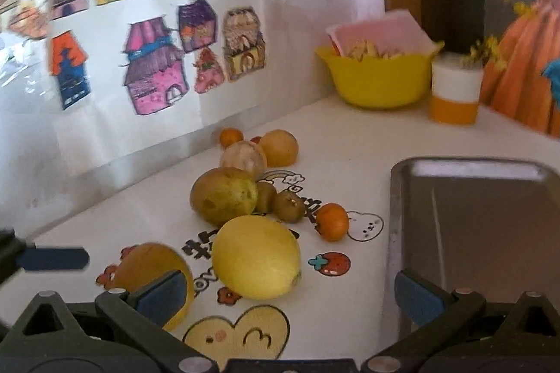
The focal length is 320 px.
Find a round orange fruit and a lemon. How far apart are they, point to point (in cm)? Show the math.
Round orange fruit: pixel (331, 217), depth ≈ 25.4 cm
Lemon: pixel (256, 256), depth ≈ 19.5 cm
Difference across the image ≈ 5.6 cm
Depth difference = 25.4 - 19.5 = 5.9 cm
Straight-line distance = sqrt(difference across the image^2 + depth difference^2) = sqrt(5.6^2 + 5.9^2) = 8.1 cm
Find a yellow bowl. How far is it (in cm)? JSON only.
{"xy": [376, 83], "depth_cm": 46.3}
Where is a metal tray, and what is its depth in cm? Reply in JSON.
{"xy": [503, 229], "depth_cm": 24.7}
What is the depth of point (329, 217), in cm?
25.5
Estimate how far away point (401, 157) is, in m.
0.380
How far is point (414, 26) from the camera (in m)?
0.476
